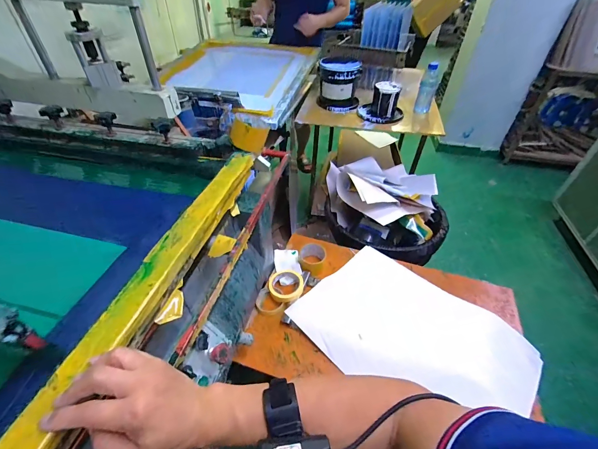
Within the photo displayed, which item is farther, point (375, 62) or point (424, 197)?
point (375, 62)

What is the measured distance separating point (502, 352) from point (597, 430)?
48.64 inches

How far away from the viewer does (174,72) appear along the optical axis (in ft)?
5.025

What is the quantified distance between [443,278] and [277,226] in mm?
1141

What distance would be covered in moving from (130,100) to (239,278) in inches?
20.27

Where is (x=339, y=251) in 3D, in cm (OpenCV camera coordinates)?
(13.7, 9.1, 97.6)

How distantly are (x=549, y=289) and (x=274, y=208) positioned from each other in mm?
1691

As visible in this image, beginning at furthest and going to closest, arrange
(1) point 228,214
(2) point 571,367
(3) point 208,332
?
(2) point 571,367
(1) point 228,214
(3) point 208,332

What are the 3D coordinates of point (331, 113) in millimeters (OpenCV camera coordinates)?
(159, -550, 1416)

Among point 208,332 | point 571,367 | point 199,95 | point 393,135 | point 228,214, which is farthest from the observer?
point 393,135

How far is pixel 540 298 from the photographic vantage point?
165.7cm

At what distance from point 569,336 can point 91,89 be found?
2222 millimetres

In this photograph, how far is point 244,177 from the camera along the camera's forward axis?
63.2cm

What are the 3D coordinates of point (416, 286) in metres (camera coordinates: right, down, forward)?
(0.357, 0.190, 0.872)

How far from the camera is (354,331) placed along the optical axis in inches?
28.98

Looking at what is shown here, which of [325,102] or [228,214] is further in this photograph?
[325,102]

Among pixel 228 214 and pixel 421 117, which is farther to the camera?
pixel 421 117

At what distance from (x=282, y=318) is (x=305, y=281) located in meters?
0.125

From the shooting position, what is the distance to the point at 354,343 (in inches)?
28.41

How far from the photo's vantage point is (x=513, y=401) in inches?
25.46

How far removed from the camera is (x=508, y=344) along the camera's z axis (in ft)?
2.421

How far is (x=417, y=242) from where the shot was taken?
1.263 meters

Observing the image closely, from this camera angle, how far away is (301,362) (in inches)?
28.05
